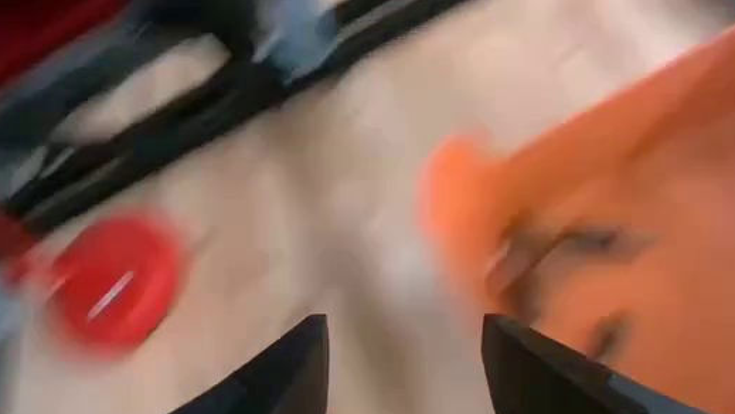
Would the hand remain short of the orange bin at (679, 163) following a 30 centimeters forward move along its axis?
nope
How far is the orange bin displaced sideways from the gripper fingers in centimeters? Just the number. Count right as positive.
19.8
Up or down, and how much, to bring the fingers in line with the orange bin in the wrist camera picture in centimeters? Just the number. Use signs: + is down.
-0.5
